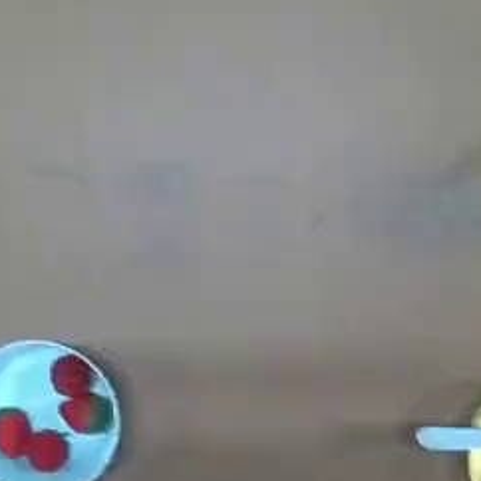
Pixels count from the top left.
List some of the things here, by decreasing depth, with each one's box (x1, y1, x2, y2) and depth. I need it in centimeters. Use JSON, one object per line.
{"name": "red strawberry", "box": [26, 429, 68, 473], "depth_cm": 58.3}
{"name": "red strawberry", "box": [50, 354, 91, 398], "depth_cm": 57.7}
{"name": "red strawberry", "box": [60, 394, 111, 433], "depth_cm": 57.5}

